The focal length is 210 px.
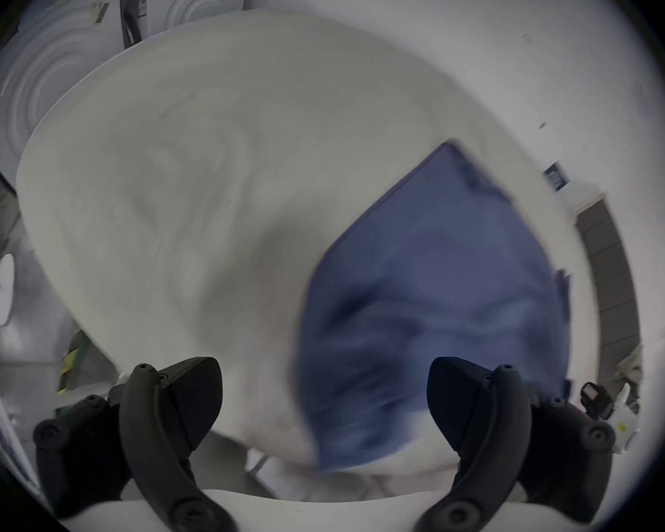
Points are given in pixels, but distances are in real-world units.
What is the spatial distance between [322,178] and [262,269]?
10.3 centimetres

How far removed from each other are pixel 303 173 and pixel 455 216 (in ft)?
0.642

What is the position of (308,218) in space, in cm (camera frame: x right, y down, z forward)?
(-2.0, -4.0, 17.6)

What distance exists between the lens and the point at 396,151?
0.238m

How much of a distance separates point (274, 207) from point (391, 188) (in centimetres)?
12.7

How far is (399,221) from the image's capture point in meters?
0.209

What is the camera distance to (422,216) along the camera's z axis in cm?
22.2

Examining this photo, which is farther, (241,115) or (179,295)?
(241,115)

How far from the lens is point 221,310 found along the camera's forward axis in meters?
0.137

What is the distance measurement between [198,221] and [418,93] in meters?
0.489

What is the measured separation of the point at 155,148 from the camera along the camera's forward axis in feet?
0.481

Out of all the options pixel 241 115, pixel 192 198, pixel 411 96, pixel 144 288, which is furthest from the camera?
pixel 411 96

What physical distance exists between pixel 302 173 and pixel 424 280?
158 millimetres

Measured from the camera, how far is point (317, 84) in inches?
9.50

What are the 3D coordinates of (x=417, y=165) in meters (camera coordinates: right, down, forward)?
(0.112, -0.130, 0.245)

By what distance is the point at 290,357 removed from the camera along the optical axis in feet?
0.507

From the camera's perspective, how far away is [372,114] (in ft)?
0.822

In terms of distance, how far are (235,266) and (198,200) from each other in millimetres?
68

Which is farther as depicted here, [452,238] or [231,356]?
[452,238]

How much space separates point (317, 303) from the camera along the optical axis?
165mm

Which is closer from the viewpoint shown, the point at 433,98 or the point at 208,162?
the point at 208,162

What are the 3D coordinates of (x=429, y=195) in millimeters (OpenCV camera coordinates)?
(120, -84, 235)

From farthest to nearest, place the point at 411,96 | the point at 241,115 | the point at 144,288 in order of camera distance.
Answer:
1. the point at 411,96
2. the point at 241,115
3. the point at 144,288
